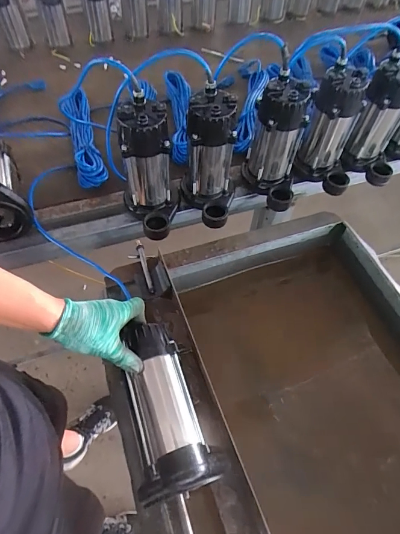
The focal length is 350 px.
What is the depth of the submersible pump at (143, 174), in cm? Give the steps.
Opposite edges: (137, 92), (157, 240)
Physical size: about 29.4 cm
Apparent size = sqrt((157 - 137)^2 + (240 - 92)^2) = 149 px
Depth = focal length * physical size / apparent size = 350 * 29.4 / 149 = 69.1 cm
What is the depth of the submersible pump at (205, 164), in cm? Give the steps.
Opposite edges: (213, 81), (207, 227)
Physical size: about 29.7 cm
Apparent size = sqrt((213 - 207)^2 + (227 - 81)^2) = 146 px
Depth = focal length * physical size / apparent size = 350 * 29.7 / 146 = 71.2 cm
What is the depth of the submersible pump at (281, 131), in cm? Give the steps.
Opposite edges: (293, 77), (267, 208)
Physical size: about 28.1 cm
Apparent size = sqrt((293 - 267)^2 + (208 - 77)^2) = 134 px
Depth = focal length * physical size / apparent size = 350 * 28.1 / 134 = 73.4 cm
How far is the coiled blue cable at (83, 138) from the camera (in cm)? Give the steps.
Opposite edges: (72, 93), (96, 187)
Physical size: about 24.4 cm
Apparent size = sqrt((96 - 72)^2 + (187 - 93)^2) = 97 px
Depth = focal length * physical size / apparent size = 350 * 24.4 / 97 = 88.0 cm
